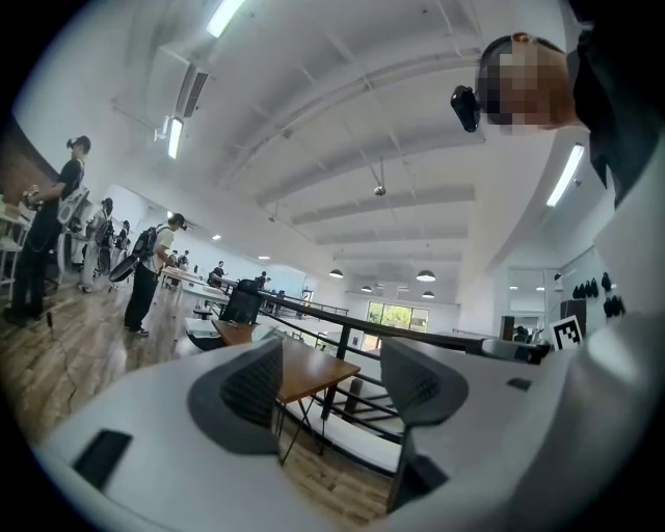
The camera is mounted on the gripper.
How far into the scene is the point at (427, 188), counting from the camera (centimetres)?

The range from the camera to the point at (427, 188) is 281.8 centimetres.

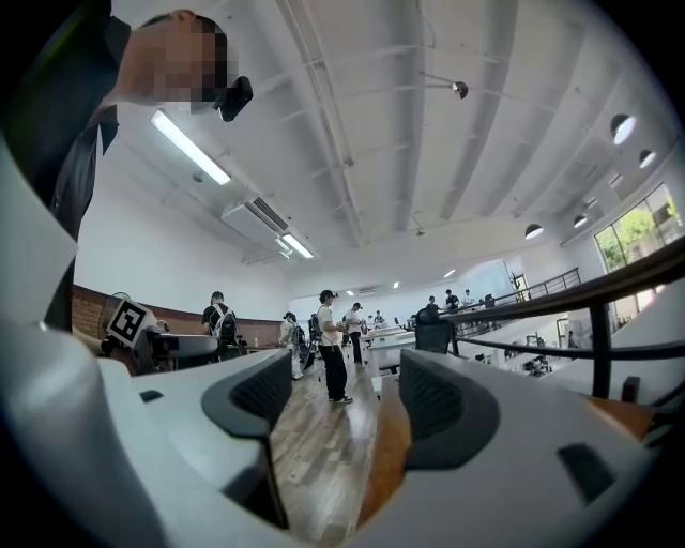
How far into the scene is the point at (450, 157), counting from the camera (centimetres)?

The range from the camera to the point at (450, 157) is 244.6 centimetres.

